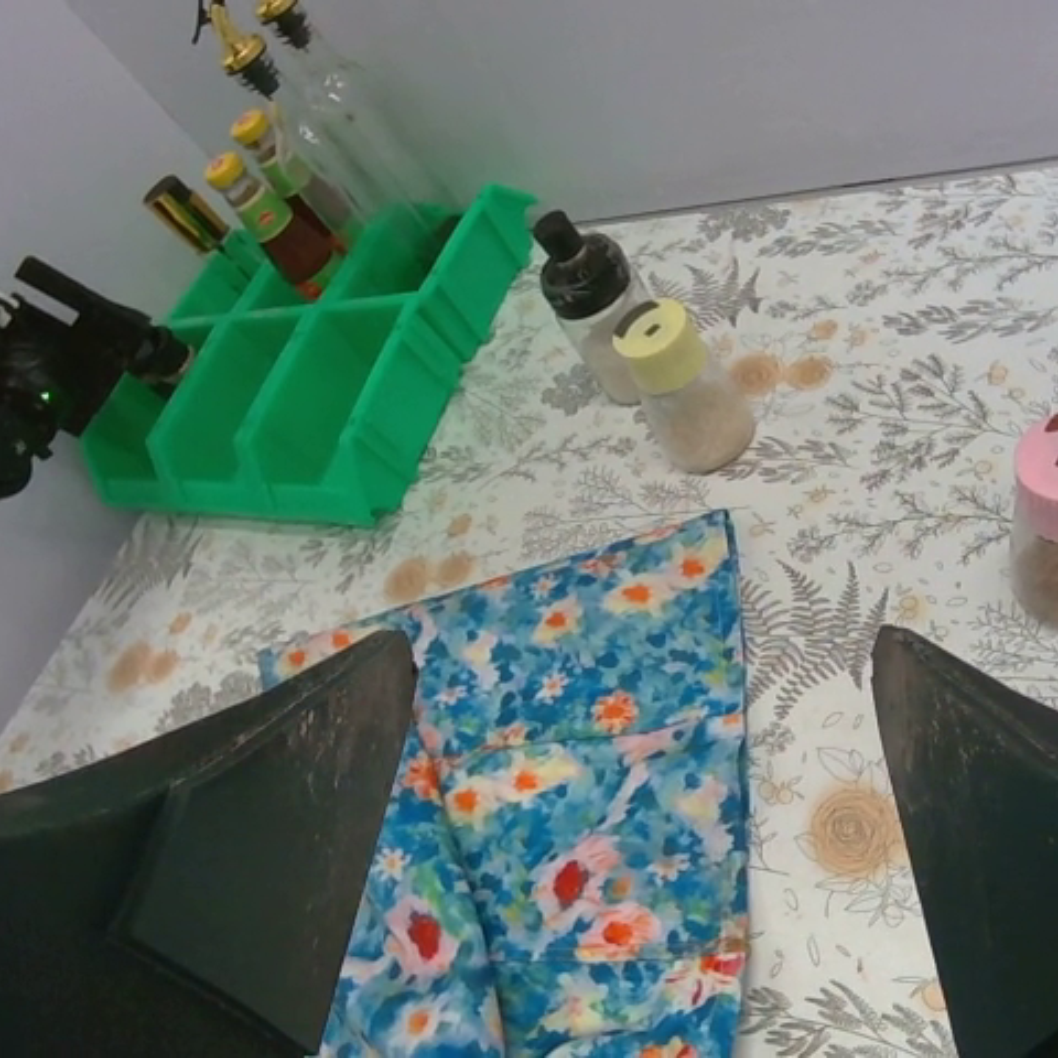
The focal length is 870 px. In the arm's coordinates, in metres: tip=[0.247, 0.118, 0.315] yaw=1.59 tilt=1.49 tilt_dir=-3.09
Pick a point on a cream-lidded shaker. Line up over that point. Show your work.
Cream-lidded shaker: pixel (695, 406)
Going straight down, the gripper lands at: (925, 949)
Offset right in the image: about -0.075 m
Offset up in the image: about 0.301 m
Image right, in the arm's axes = (cos(yaw), sin(yaw)) = (cos(1.59), sin(1.59)) = (-0.019, 1.000)
Image up, in the arm's axes = (-sin(yaw), cos(yaw)) = (-1.000, -0.019)
Move = offset right * image right + offset up * image up = -0.075 * (-0.019, 1.000) + 0.301 * (-1.000, -0.019) = (-0.300, -0.081) m
Goal = tip + move = (0.247, 0.118) + (-0.300, -0.081) = (-0.053, 0.037) m
Length of the move = sqrt((-0.300)^2 + (-0.081)^2) = 0.311 m
Lined up before moving (within 0.02 m)? 0.311 >= 0.02, so no
